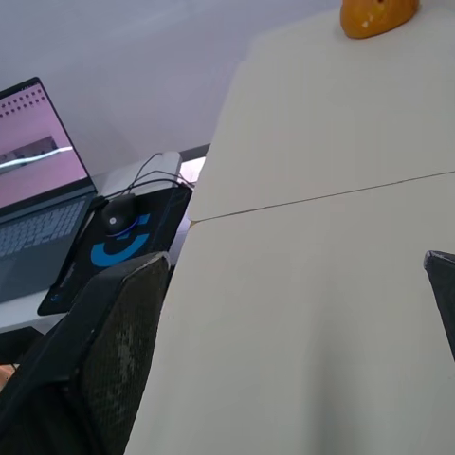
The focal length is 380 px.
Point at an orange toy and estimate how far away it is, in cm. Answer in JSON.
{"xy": [379, 14], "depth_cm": 40.8}
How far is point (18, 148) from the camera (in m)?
0.635
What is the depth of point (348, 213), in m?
0.245
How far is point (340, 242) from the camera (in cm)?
23.0
